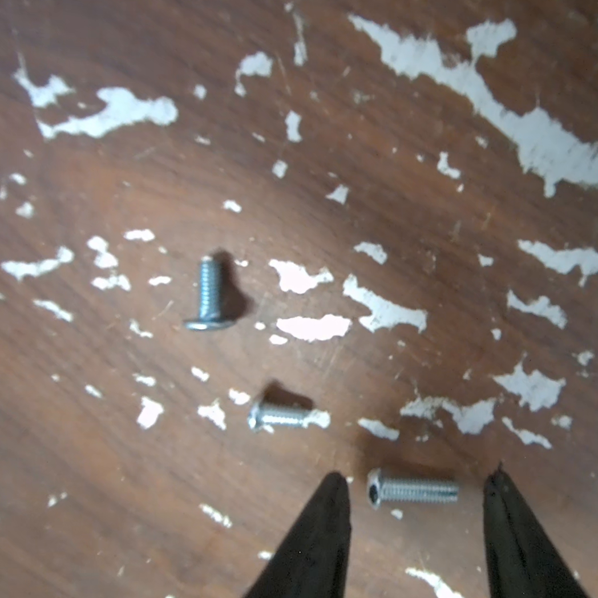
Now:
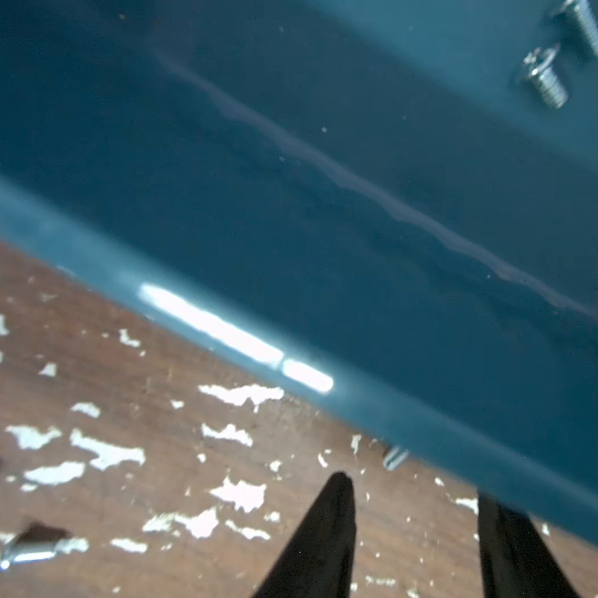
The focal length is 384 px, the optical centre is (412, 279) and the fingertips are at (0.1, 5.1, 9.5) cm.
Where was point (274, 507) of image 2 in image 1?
[566, 410]
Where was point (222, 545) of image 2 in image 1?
[490, 447]
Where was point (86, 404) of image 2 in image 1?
[373, 245]
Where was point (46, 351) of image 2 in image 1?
[341, 169]
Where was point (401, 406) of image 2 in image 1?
out of view
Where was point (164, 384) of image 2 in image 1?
[476, 233]
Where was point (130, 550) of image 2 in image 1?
[378, 435]
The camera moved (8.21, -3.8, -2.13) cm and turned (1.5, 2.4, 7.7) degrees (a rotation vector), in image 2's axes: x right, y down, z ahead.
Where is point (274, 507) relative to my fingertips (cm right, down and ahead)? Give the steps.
Match in image 1: (566, 410)
Lens distortion: small
Without the rotation = (566, 410) rotated by (-1.5, -2.4, -7.7) degrees = (565, 398)
Disparity in x = 565 - 274 = 291 px
Pixels from centre = 565 - 412 = 153 px
Depth = (focal length * move right - pixels from centre * move ahead) / disparity = (384 * 8.21 - 153 * (-2.13)) / 291 = (3152.64 - (-325.89)) / 291 = 3478.53 / 291 = 12.0 cm
Right of the camera ≈ -4.3 cm
Down from the camera ≈ 6.7 cm
Offset = (right, down, depth) - fingertips = (-4.3, 6.7, 12.0) - (0.1, 5.1, 9.5) = (-4.4, 1.6, 2.5) cm
Between the fingers? no
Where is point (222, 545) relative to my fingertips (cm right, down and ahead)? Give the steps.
Match in image 1: (490, 447)
Lens distortion: small
Without the rotation = (490, 447) rotated by (-1.5, -2.4, -7.7) degrees = (497, 447)
Disparity in x = 497 - 222 = 275 px
Pixels from centre = 497 - 412 = 85 px
Depth = (focal length * move right - pixels from centre * move ahead) / disparity = (384 * 8.21 - 85 * (-2.13)) / 275 = (3152.64 - (-181.05)) / 275 = 3333.69 / 275 = 12.1 cm
Right of the camera ≈ -6.0 cm
Down from the camera ≈ 7.8 cm
Offset = (right, down, depth) - fingertips = (-6.0, 7.8, 12.1) - (0.1, 5.1, 9.5) = (-6.1, 2.7, 2.6) cm
Between the fingers? no
